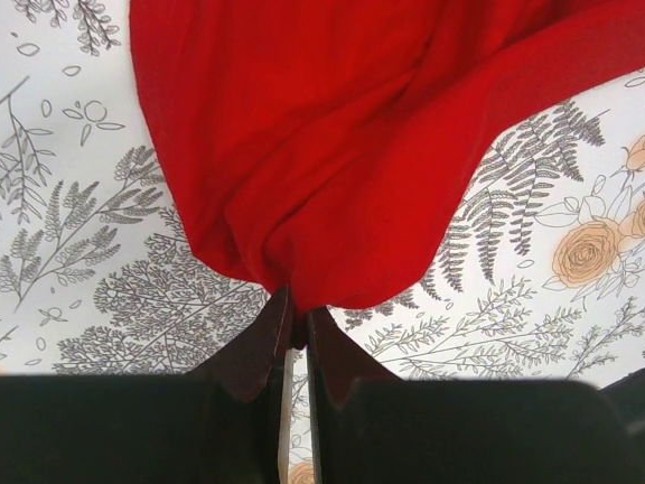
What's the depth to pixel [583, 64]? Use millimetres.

193 millimetres

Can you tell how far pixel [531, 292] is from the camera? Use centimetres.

25.0 centimetres

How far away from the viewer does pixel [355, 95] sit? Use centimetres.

18.9 centimetres

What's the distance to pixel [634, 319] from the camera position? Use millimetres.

276 millimetres

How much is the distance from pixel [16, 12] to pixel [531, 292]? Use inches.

10.6 inches

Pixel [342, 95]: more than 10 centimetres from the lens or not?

yes

